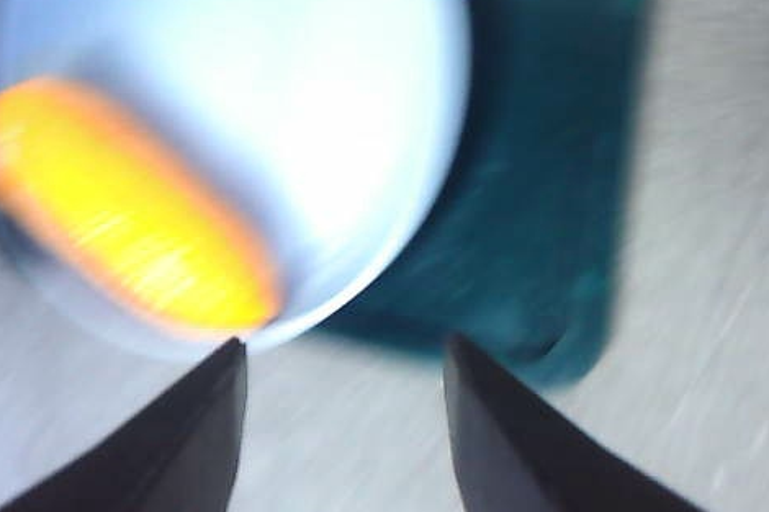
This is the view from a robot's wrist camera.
How deep is the corn relative to the fingertips, in the gripper's pointing direction?
a: 7.3in b: 5.0in c: 10.6in
Answer:
b
Check the distance from my fingertips to the plate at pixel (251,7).
a: 32.4in b: 7.3in c: 15.3in
Answer:
b
lateral delta fingertips to the corn
a: right by 3.0in b: left by 3.0in
Answer:
b
